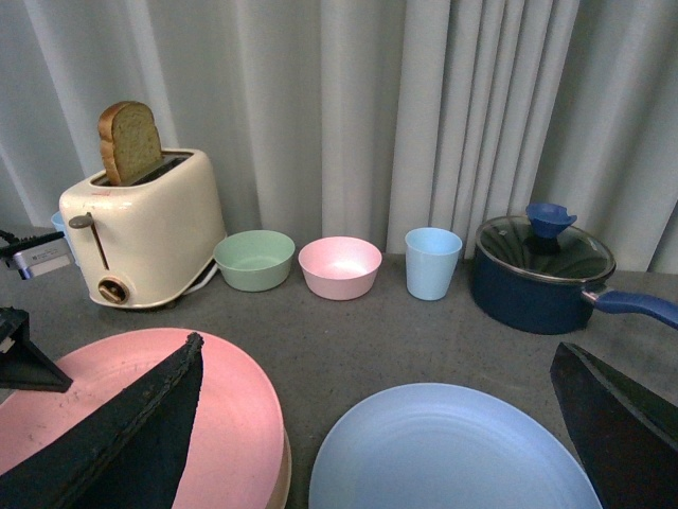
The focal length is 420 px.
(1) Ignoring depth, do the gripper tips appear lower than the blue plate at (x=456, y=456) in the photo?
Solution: No.
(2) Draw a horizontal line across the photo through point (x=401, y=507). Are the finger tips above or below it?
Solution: In the photo, the finger tips are above point (x=401, y=507).
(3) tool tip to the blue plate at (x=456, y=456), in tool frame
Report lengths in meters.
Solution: Move the gripper 0.095 metres right, 0.269 metres down and 0.160 metres forward.
